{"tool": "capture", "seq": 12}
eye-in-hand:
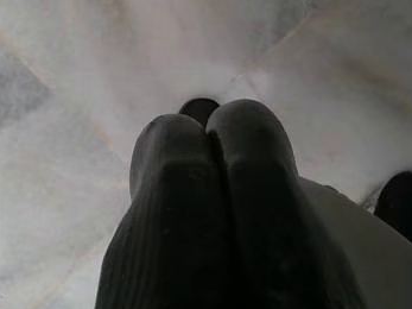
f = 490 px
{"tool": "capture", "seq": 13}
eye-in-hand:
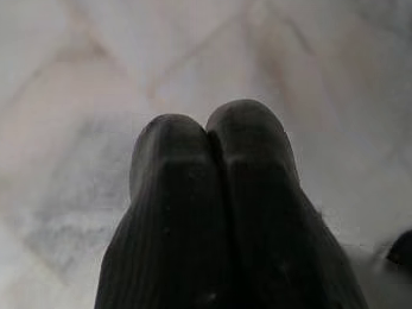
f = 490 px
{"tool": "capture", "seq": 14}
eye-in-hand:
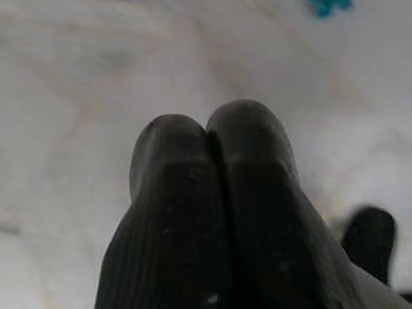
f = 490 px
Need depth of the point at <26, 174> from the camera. The point at <26, 174> sits about 61.0 centimeters away.
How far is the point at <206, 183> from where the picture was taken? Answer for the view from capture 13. Roughly 6.9 centimeters.
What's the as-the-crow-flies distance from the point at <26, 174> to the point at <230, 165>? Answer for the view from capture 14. About 58.8 centimeters, straight-line.
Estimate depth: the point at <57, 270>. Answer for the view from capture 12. 63.4 centimeters.
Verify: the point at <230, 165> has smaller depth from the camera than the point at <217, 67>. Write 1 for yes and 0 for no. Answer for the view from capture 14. 1
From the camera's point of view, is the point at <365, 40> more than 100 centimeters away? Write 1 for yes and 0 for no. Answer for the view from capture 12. 0
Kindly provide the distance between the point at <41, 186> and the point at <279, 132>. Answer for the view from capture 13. It comes to 59.4 centimeters.
